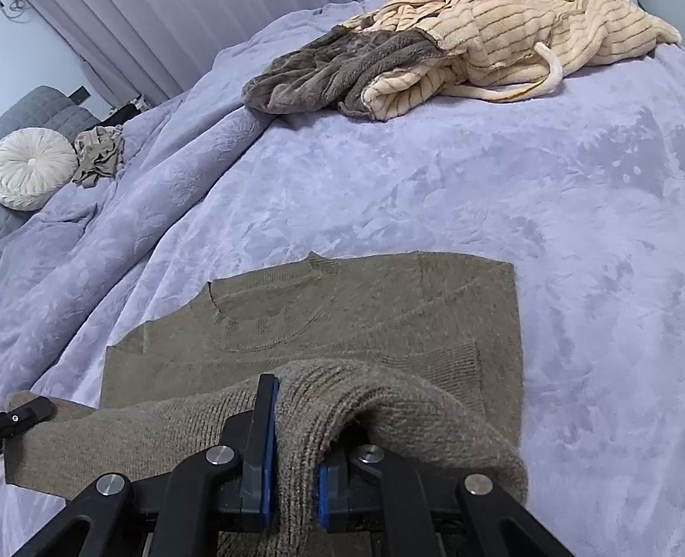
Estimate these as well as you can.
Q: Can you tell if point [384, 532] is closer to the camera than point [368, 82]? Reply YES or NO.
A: YES
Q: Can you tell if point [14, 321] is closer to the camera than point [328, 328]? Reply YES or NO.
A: NO
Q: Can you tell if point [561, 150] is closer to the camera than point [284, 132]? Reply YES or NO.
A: YES
